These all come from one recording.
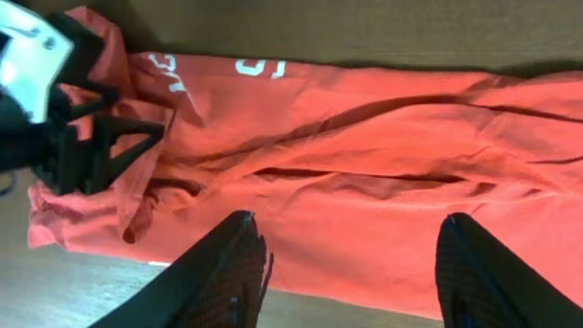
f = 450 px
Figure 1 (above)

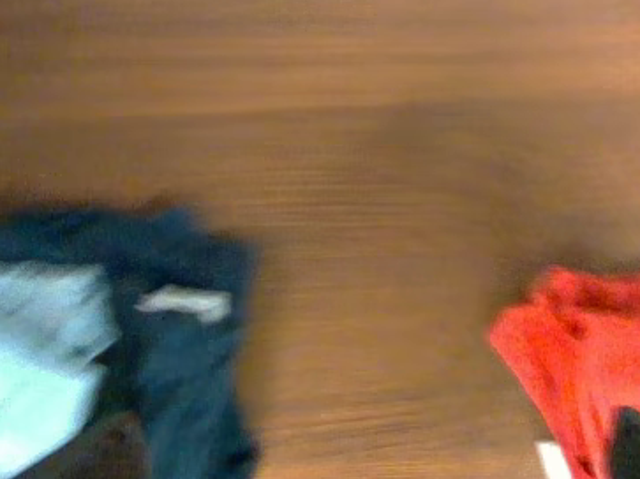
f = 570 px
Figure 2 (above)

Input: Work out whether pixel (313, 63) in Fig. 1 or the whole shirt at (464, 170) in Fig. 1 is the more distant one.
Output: Pixel (313, 63) in Fig. 1.
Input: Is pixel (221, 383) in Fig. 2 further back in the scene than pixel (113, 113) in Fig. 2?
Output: No.
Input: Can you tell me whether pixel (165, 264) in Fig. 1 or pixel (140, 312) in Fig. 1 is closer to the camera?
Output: Pixel (140, 312) in Fig. 1.
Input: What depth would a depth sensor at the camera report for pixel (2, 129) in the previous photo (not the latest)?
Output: About 35.3 cm.
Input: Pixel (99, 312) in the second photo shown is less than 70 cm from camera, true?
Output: Yes.
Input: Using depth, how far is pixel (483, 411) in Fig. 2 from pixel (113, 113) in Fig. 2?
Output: About 38.0 cm.
